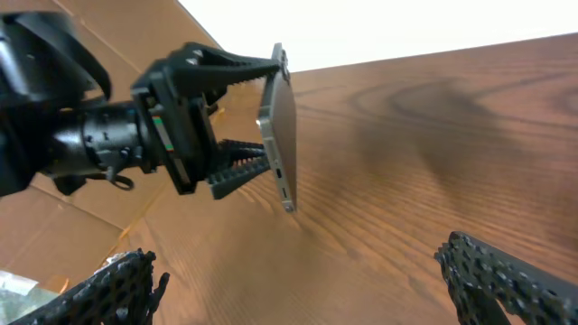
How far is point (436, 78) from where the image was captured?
425mm

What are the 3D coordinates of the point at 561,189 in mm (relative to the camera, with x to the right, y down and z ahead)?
(240, 24, 253)

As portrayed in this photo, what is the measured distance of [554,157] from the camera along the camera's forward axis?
0.271 metres

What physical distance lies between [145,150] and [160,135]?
21 mm

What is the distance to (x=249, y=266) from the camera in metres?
0.439

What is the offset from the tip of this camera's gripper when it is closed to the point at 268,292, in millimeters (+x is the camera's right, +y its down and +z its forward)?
(-23, 139, 292)

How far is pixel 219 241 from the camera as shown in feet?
1.724

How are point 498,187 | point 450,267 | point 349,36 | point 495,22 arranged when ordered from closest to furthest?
point 450,267 → point 498,187 → point 495,22 → point 349,36

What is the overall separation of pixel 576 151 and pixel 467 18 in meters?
0.222

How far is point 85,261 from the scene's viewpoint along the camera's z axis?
80.0 cm

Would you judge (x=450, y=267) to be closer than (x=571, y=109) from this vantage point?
Yes

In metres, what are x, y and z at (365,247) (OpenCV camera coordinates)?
(0.091, 0.100, 0.339)

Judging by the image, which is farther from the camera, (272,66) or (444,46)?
(444,46)

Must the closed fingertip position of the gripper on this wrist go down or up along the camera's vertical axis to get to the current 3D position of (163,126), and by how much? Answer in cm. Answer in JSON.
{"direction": "up", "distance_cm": 5.9}

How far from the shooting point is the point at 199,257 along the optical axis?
535 millimetres

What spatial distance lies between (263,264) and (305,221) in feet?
0.287

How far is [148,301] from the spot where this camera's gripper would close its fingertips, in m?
0.046

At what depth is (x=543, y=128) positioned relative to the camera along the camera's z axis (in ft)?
0.958

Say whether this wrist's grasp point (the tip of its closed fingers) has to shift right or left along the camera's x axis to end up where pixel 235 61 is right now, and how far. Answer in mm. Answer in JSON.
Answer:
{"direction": "left", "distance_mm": 37}

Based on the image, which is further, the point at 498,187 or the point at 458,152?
the point at 458,152

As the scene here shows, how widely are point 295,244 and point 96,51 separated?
70.8cm

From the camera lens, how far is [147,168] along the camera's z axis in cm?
22.9

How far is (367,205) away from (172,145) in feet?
0.830

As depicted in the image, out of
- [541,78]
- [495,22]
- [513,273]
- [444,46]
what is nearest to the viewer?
[513,273]

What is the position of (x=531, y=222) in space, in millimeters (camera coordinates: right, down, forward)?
(212, 53, 251)

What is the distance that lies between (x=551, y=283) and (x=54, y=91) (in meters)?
0.276

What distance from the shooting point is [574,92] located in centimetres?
29.4
